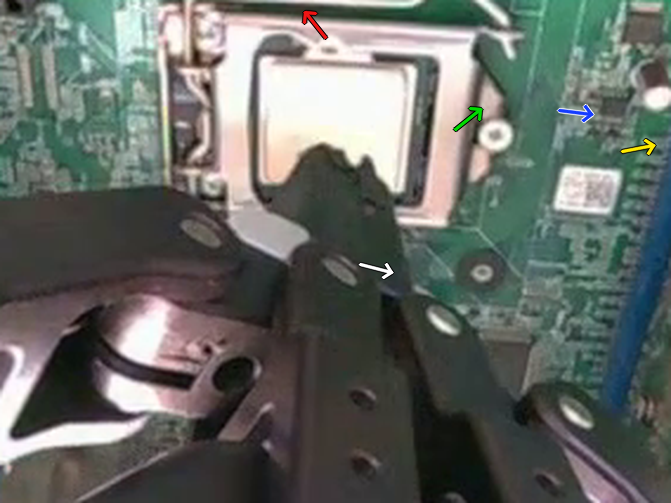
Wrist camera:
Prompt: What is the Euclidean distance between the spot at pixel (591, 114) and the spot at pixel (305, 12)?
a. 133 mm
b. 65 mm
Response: b.

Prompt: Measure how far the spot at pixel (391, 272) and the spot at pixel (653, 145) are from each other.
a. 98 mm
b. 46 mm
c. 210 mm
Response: a.

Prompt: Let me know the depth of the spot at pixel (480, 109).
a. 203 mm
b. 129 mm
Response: a.

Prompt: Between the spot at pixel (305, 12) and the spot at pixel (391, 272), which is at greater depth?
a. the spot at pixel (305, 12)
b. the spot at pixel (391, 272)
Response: a.

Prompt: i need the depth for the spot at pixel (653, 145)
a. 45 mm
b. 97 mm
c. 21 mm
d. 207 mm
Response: d.

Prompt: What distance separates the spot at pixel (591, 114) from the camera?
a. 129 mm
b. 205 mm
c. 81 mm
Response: b.

